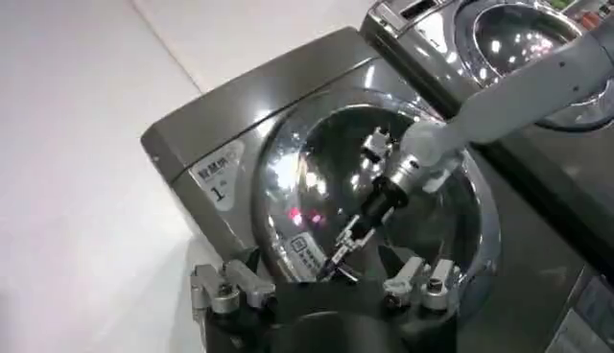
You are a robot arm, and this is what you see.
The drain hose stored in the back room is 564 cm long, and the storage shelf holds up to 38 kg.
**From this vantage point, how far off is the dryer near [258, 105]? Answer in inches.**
around 30.9 inches

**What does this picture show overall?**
A light grey robot arm reaches over a dark grey appliance with a round, shiny glass door, with gripper parts visible at the bottom edge.

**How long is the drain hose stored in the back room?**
The drain hose is 564 cm long.

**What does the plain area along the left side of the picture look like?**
It is a smooth, pale, whitish surface with a thin line running across it.

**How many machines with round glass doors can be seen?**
Two machines

